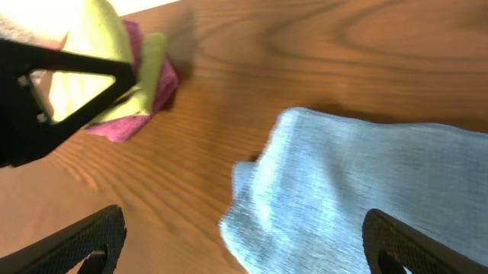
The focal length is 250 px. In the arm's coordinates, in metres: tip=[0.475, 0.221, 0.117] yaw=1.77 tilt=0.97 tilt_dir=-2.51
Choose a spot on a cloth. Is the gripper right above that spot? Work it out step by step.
Cloth: pixel (341, 167)
Going straight down, the gripper lands at: (312, 235)
Gap right in the picture ≈ 0.025 m
Gap up in the picture ≈ 0.044 m
Picture right, in the arm's axes = (cos(yaw), sin(yaw)) = (cos(1.77), sin(1.77)) = (-0.198, 0.980)
Picture up, in the arm's axes = (-sin(yaw), cos(yaw)) = (-0.980, -0.198)
Move = gap right × picture right + gap up × picture up = 0.025 × (-0.198, 0.980) + 0.044 × (-0.980, -0.198) = (-0.048, 0.016) m
Target = tip + move = (0.475, 0.221) + (-0.048, 0.016) = (0.427, 0.237) m
Distance to move = √((-0.048)² + 0.016²) = 0.051 m
Lined up (within 0.02 m)? 0.051 ≥ 0.02, so no
